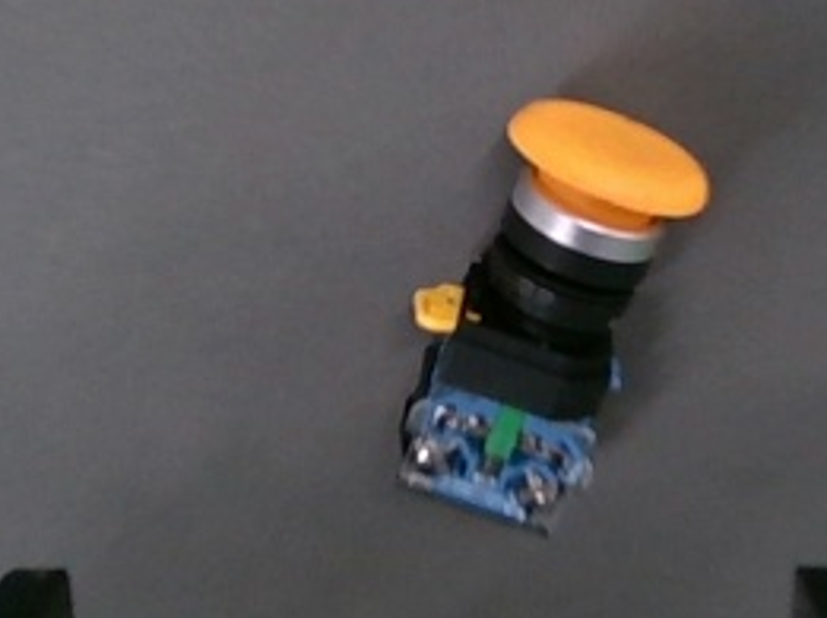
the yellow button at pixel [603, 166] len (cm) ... 3.6
